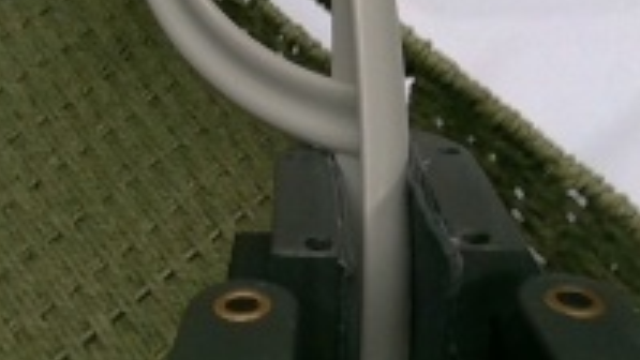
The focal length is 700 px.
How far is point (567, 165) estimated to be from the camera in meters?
0.186

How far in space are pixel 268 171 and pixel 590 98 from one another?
0.530 feet

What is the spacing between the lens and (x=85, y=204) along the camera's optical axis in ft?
0.973

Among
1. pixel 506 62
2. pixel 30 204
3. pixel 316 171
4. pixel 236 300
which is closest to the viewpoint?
pixel 236 300

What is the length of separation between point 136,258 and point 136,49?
0.352 ft

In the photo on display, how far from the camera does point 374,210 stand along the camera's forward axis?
9.8 cm

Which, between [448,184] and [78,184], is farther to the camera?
[78,184]

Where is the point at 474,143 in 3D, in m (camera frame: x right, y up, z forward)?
(0.045, 0.011, 0.206)

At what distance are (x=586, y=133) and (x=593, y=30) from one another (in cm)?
6.4

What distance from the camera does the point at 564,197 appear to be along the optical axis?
0.191 m

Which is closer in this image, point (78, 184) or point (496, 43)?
point (78, 184)

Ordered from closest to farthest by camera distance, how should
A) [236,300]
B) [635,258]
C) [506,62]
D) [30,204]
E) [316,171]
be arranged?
[236,300] → [316,171] → [635,258] → [30,204] → [506,62]

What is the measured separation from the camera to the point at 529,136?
18.9 centimetres

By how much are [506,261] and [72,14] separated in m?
0.316

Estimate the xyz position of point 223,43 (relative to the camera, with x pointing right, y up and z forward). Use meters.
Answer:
(-0.016, 0.022, 0.111)

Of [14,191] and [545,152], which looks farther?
[14,191]

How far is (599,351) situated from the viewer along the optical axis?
65mm

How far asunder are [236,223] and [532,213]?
132mm

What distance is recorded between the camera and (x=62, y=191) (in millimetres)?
299

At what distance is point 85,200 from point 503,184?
0.586 feet

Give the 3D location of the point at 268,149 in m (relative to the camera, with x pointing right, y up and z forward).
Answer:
(-0.023, 0.014, 0.311)

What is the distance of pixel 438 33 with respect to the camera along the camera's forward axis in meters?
0.356

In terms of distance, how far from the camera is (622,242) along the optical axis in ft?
0.602
